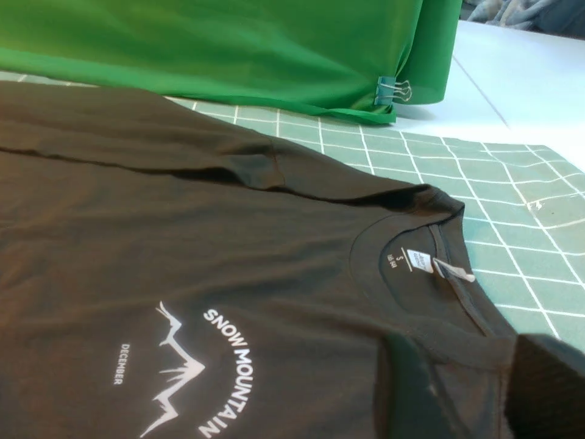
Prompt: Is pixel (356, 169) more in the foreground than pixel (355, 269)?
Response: No.

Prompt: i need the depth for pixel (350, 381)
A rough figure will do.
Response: 31 cm.

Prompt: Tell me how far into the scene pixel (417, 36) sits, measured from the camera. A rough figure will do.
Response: 62 cm.

